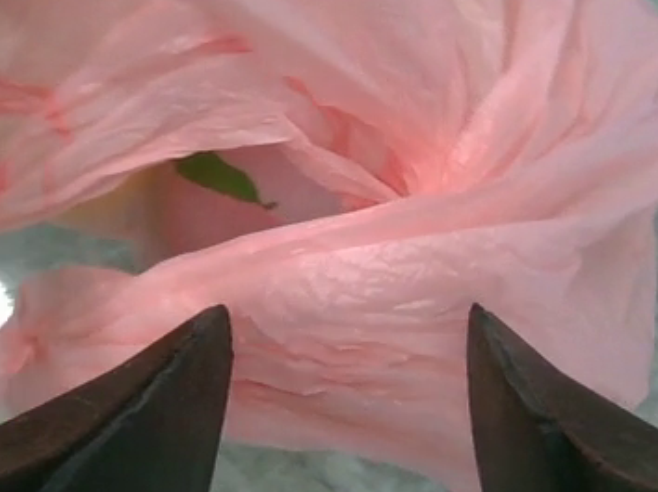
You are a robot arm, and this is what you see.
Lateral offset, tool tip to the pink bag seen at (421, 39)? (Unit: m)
0.016 metres to the right.
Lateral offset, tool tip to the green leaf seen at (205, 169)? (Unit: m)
0.055 metres to the left.
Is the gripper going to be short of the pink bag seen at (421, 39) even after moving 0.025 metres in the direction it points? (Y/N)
Y.
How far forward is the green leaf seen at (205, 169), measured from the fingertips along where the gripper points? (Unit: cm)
10.4 centimetres.
